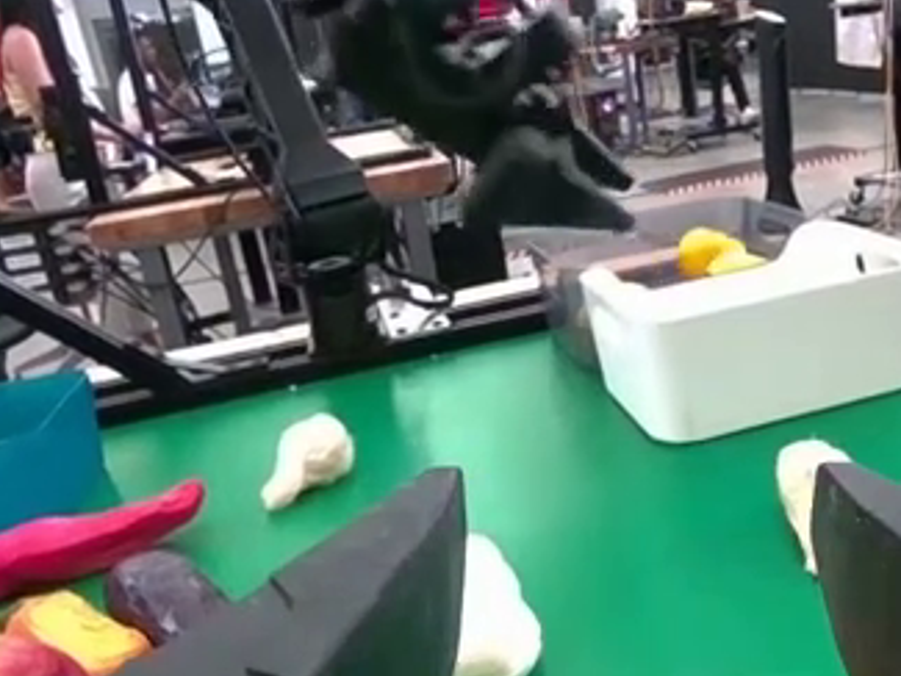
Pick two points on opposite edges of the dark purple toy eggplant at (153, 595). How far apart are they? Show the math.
Physical size ≈ 3.8 cm
Opposite edges: (119, 619), (195, 568)
Apparent size = √((195 - 119)² + (619 - 568)²) = 92 px
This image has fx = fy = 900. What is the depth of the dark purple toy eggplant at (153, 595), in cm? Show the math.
Depth = focal length · physical size / apparent size = 900 · 3.8 / 92 = 37.2 cm
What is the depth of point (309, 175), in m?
0.684
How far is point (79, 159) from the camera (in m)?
2.300
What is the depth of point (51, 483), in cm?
56.7
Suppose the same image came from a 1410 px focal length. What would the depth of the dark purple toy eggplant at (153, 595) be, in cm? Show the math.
Depth = focal length · physical size / apparent size = 1410 · 3.8 / 92 = 58.2 cm
